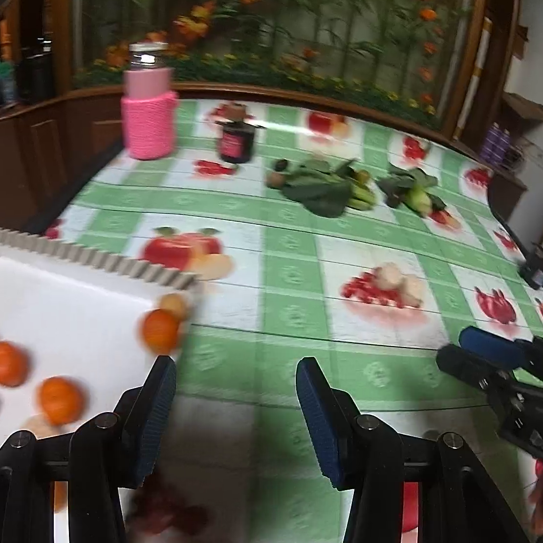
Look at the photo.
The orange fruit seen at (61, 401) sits 5.8 inches from the camera.
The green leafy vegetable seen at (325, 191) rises 1.6 inches from the table.
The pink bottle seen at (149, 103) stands 6.9 inches high.
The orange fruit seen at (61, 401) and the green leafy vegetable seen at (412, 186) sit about 20.1 inches from each other.
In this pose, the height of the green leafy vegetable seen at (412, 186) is 1.7 inches.
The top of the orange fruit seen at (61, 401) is 1.2 inches above the table.
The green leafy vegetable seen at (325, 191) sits 14.0 inches from the camera.
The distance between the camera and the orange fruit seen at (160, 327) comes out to 7.5 inches.
